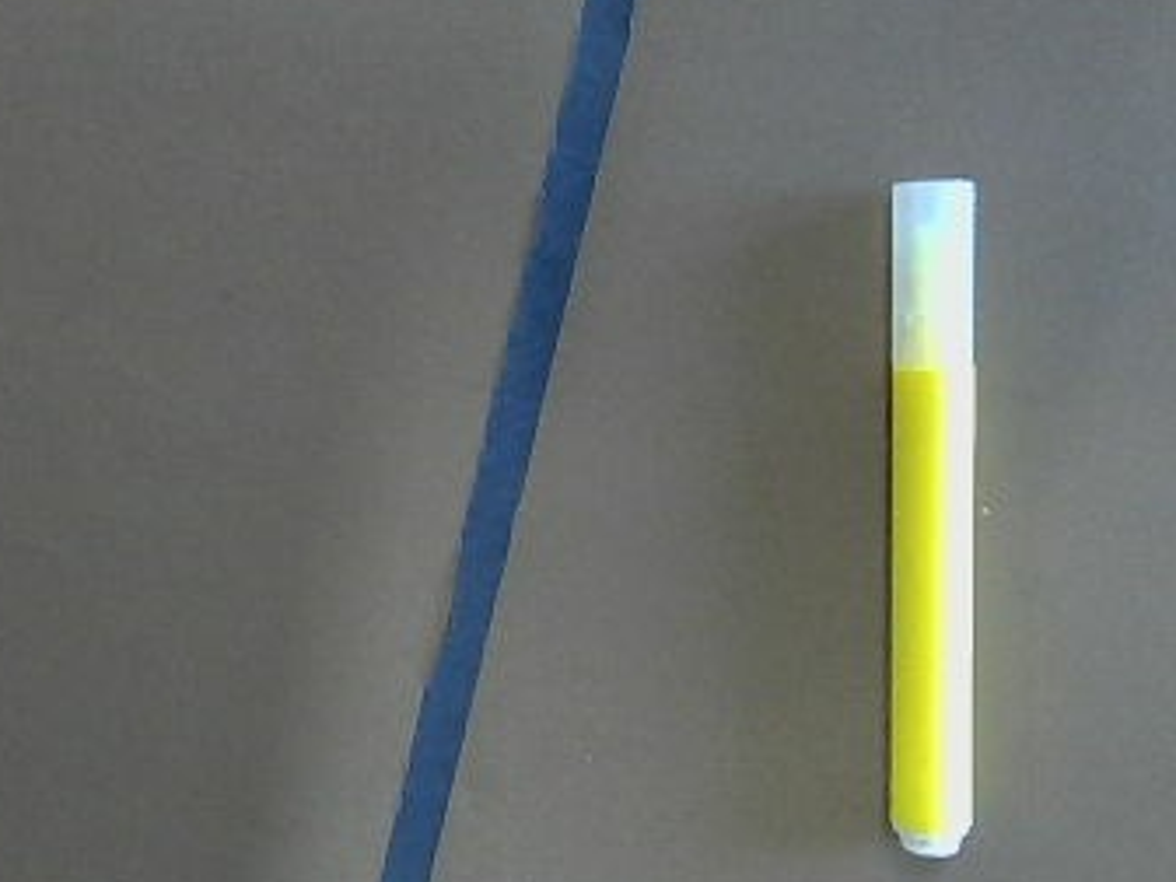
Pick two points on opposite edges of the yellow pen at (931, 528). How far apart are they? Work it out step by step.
True size ≈ 13.3 cm
Opposite edges: (931, 183), (931, 855)
Size in pixels = 855 - 183 = 672 px
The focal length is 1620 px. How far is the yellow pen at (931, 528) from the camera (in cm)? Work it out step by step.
Depth = focal length · true size / size in pixels = 1620 · 13.3 / 672 = 32.1 cm
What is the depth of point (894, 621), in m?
0.324
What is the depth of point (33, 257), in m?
0.324
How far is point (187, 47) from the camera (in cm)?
31.8
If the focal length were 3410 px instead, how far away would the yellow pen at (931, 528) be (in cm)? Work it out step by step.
Depth = focal length · true size / size in pixels = 3410 · 13.3 / 672 = 67.5 cm
